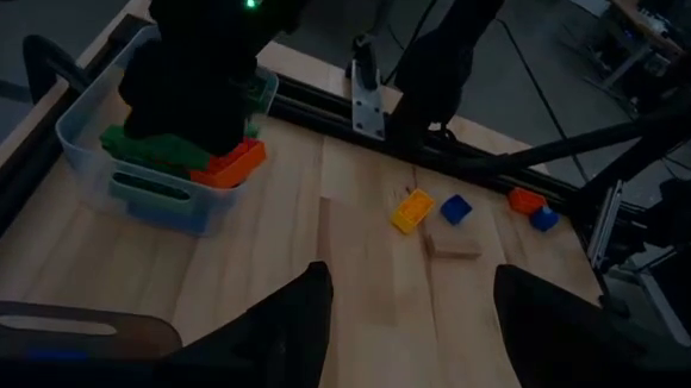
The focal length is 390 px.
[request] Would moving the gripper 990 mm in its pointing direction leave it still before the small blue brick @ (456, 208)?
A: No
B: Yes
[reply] A
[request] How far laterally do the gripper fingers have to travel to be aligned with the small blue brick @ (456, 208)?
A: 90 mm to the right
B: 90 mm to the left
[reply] A
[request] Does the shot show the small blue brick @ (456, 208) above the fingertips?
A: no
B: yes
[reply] B
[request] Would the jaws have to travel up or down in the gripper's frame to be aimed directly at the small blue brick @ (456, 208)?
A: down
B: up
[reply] A
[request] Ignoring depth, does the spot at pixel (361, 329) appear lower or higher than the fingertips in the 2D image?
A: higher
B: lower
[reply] B
